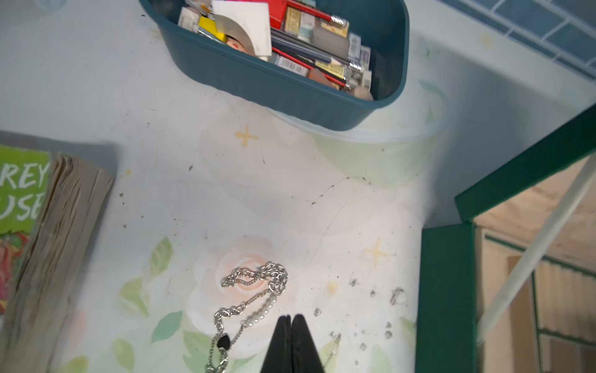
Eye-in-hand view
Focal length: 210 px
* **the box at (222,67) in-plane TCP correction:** left: 60 mm / up: 102 mm
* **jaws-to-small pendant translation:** left: 56 mm / down: 89 mm / forward: 44 mm
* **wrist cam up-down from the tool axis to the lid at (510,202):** up: 10 mm
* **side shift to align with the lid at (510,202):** right: 179 mm
